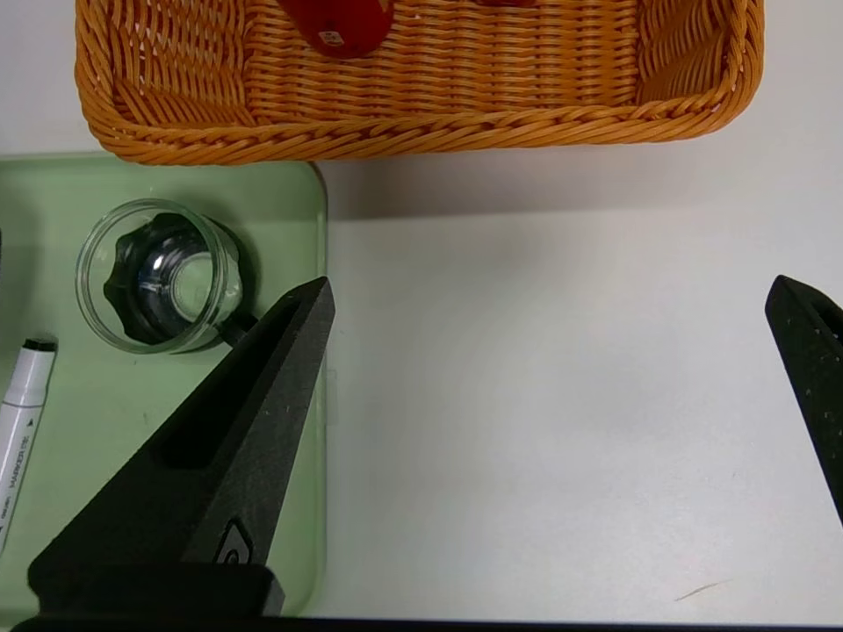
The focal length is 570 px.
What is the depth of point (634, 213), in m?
0.327
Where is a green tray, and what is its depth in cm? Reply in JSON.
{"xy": [118, 391], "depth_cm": 32.8}
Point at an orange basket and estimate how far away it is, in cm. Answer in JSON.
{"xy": [211, 90], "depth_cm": 30.7}
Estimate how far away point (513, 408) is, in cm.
31.6
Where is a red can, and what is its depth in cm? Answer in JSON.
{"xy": [351, 40], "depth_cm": 30.5}
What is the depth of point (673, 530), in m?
0.303
